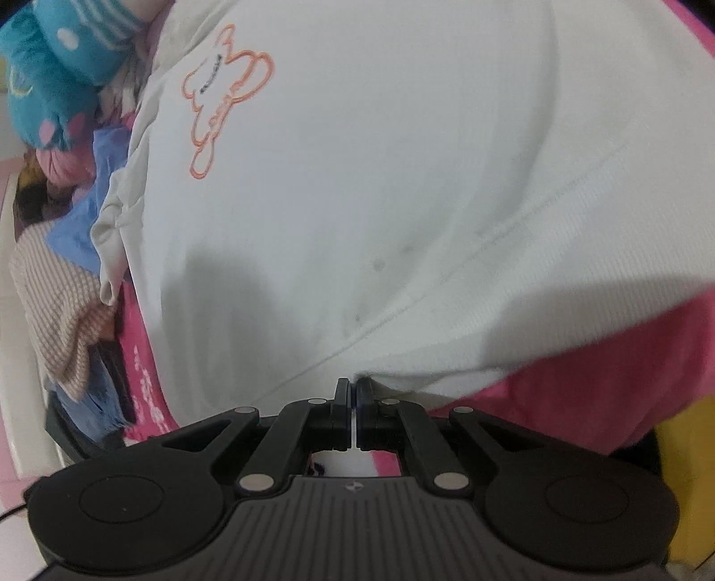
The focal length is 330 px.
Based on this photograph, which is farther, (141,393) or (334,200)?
(141,393)

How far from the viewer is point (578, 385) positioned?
0.360 ft

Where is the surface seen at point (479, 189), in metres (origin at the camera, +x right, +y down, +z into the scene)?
(0.051, -0.048, 0.121)

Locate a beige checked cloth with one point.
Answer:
(58,303)

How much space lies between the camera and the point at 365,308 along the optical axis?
0.165 metres

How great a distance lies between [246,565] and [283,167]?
20.7 centimetres

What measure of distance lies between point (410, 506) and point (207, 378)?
10.74 inches

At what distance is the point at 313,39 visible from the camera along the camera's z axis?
0.174 meters

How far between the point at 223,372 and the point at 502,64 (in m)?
0.282

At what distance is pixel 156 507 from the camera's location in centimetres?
4.4

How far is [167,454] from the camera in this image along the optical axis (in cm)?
6.1

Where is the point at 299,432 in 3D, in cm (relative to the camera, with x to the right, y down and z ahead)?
(-1.4, 3.2, 8.0)

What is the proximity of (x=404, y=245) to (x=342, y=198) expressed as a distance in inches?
1.80

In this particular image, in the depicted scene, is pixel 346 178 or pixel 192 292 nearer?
pixel 346 178

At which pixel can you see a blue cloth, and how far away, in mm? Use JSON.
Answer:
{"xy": [85, 224], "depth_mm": 474}

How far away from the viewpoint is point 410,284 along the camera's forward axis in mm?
139

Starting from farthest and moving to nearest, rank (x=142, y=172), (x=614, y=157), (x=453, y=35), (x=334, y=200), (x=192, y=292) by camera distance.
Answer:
(x=142, y=172) → (x=192, y=292) → (x=334, y=200) → (x=453, y=35) → (x=614, y=157)

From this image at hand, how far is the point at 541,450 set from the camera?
6.3cm

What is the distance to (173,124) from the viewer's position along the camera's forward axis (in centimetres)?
32.9
